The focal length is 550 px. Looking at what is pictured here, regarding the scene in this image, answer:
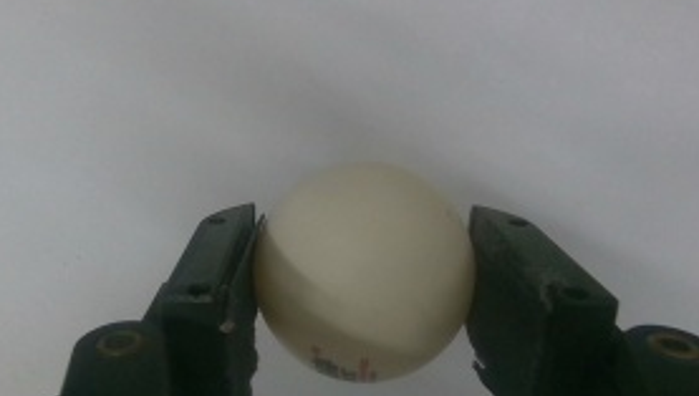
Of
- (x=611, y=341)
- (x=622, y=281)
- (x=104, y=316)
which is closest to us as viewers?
(x=611, y=341)

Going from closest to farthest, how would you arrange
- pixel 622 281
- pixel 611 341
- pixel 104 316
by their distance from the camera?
1. pixel 611 341
2. pixel 104 316
3. pixel 622 281

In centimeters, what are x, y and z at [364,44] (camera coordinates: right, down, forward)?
(0.5, -5.4, 19.6)

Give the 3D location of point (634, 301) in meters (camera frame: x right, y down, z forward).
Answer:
(0.094, 0.035, 0.188)

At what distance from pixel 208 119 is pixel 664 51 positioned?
16.5 centimetres

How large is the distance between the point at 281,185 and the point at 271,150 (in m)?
0.013

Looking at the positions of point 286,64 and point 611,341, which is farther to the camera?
point 286,64

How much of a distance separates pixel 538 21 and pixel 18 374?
0.212m

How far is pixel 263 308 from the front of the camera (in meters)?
0.093

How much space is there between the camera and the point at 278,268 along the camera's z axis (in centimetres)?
8.9

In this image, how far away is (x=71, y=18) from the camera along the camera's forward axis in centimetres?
18.5

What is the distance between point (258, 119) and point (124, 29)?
5.7 cm

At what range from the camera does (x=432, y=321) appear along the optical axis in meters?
0.085

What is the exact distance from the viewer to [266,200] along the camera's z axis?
180mm

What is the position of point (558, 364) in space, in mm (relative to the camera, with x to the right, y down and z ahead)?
(28, 22, 75)

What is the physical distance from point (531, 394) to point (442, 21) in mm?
154

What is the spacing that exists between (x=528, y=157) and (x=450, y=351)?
7.2 centimetres

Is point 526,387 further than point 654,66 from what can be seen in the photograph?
No

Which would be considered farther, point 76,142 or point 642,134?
point 642,134

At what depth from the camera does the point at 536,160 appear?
0.194 meters

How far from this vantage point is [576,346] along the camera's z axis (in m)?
0.074

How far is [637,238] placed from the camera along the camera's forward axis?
0.632 feet

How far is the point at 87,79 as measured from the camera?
0.182 metres
